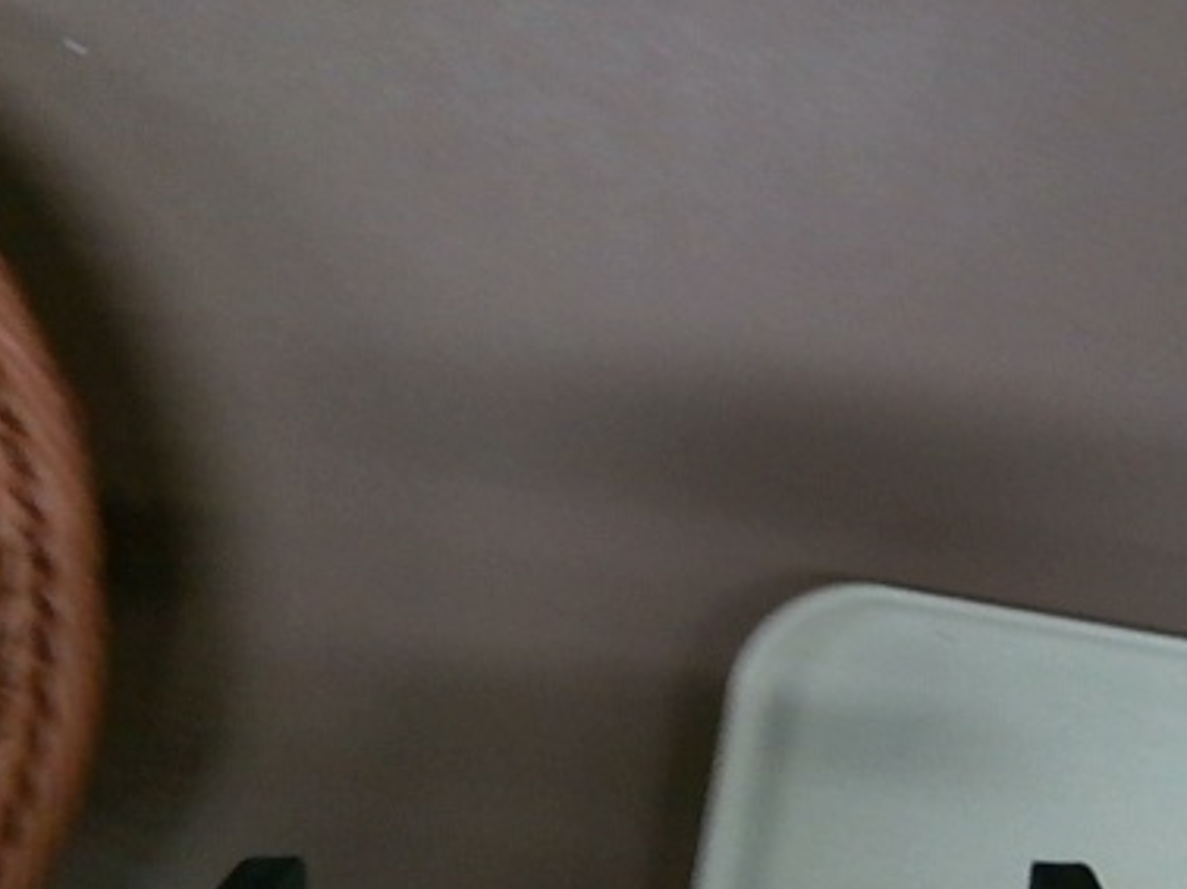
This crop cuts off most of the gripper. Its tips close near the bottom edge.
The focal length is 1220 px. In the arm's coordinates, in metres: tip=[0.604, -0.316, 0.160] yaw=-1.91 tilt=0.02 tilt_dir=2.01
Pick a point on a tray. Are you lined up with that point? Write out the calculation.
Tray: at (924, 746)
Spot straight below the gripper: (728, 579)
Gap right in the image ≈ 0.051 m
Gap up in the image ≈ -0.046 m
Image right, in the arm's axes = (cos(yaw), sin(yaw)) = (cos(-1.91), sin(-1.91)) = (-0.333, -0.943)
Image up, in the arm's axes = (-sin(yaw), cos(yaw)) = (0.943, -0.333)
Move = gap right · image right + gap up · image up = 0.051 · (-0.333, -0.943) + (-0.046) · (0.943, -0.333) = (-0.060, -0.033) m
Target = tip + move = (0.604, -0.316) + (-0.060, -0.033) = (0.544, -0.349) m
Distance to move = √((-0.060)² + (-0.033)²) = 0.068 m
Lined up (within 0.02 m)? 0.068 ≥ 0.02, so no
